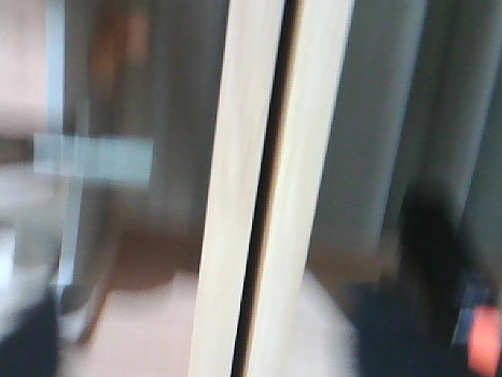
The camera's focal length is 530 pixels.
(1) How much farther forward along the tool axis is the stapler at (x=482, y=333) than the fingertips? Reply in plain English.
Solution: About 0.151m along the axis.
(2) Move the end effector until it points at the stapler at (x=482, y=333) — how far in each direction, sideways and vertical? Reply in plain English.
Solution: I'd say 0.157m to the right and 0.120m down.
